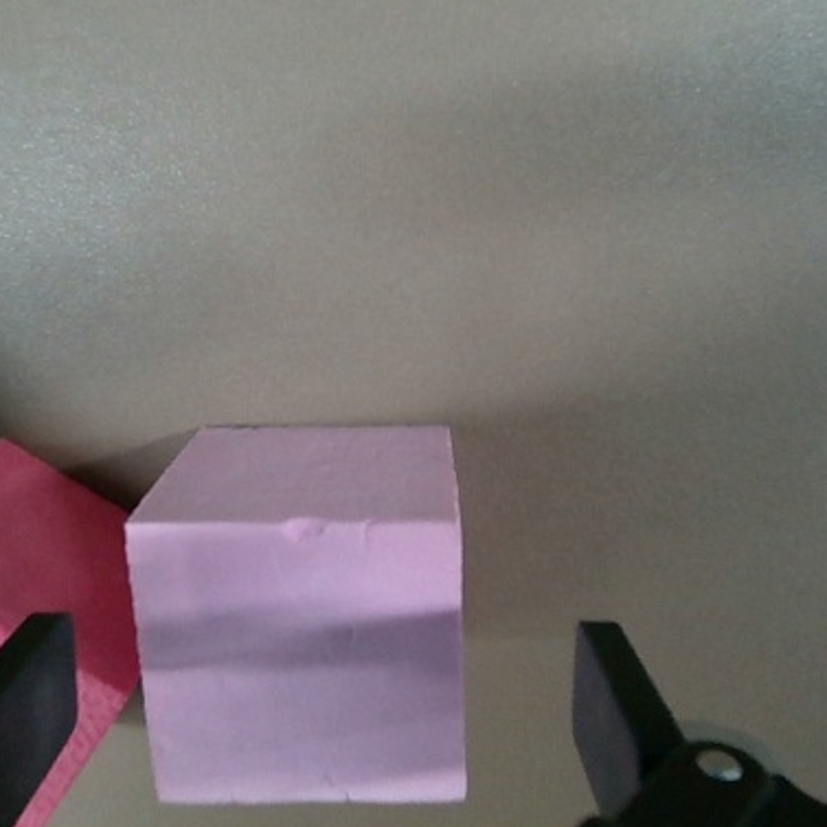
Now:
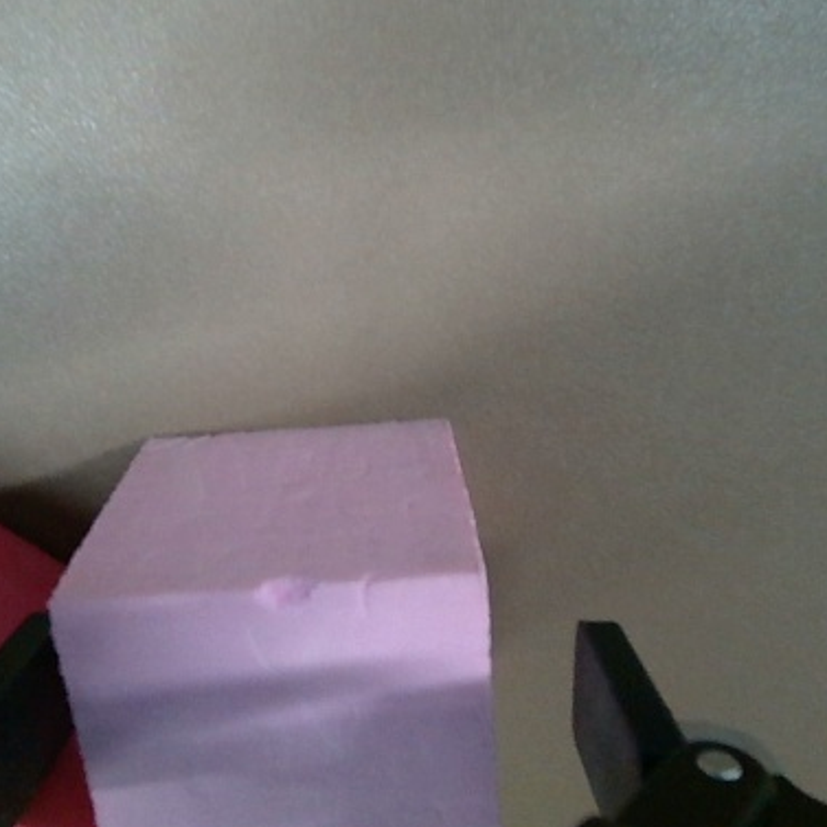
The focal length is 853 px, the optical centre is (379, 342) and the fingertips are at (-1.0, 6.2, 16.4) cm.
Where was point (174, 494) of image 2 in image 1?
[222, 463]
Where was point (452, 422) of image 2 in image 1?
[452, 429]
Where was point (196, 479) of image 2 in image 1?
[240, 455]
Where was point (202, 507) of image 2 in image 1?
[244, 472]
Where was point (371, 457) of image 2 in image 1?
[381, 448]
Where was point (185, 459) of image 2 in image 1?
[231, 442]
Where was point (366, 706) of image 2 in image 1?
[362, 626]
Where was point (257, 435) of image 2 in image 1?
[291, 429]
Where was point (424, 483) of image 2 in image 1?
[422, 466]
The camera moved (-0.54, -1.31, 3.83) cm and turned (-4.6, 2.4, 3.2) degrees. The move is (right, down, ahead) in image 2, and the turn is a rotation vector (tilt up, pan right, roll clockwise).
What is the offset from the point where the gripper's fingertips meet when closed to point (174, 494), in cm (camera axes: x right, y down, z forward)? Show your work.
Same point in image 1: (222, 463)
Lens distortion: small
With the camera's turn undone = (222, 463) rotated by (4.6, -2.4, -3.2) degrees = (191, 404)
Parallax in y = 404 - 494 = -90 px
Pixels from centre = 404 - 342 = 62 px
Depth = (focal length * move down - pixels from centre * move ahead) / parallax = (853 * (-1.31) - 62 * 3.83) / (-90) = (-1117.43 - 237.46) / (-90) = -1354.89 / (-90) = 15.1 cm
Right of the camera = (x - centre x) * depth / focal length = (174 - 379) * 15.1 / 853 = -3.6 cm
Down from the camera = (y - centre y) * depth / focal length = (494 - 342) * 15.1 / 853 = 2.7 cm
Offset = (right, down, depth) - fingertips = (-3.6, 2.7, 15.1) - (-1.0, 6.2, 16.4) = (-2.6, -3.5, -1.3) cm
Between the fingers? no
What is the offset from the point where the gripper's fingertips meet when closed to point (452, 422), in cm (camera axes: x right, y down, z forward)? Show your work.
Same point in image 1: (452, 429)
Lens distortion: small
With the camera's turn undone = (452, 429) rotated by (4.6, -2.4, -3.2) degrees = (419, 357)
Parallax in y = 357 - 422 = -65 px
Pixels from centre = 357 - 342 = 15 px
Depth = (focal length * move down - pixels from centre * move ahead) / parallax = (853 * (-1.31) - 15 * 3.83) / (-65) = (-1117.43 - 57.45) / (-65) = -1174.88 / (-65) = 18.1 cm
Right of the camera = (x - centre x) * depth / focal length = (452 - 379) * 18.1 / 853 = 1.5 cm
Down from the camera = (y - centre y) * depth / focal length = (422 - 342) * 18.1 / 853 = 1.7 cm
Offset = (right, down, depth) - fingertips = (1.5, 1.7, 18.1) - (-1.0, 6.2, 16.4) = (2.5, -4.5, 1.7) cm
Between the fingers? no
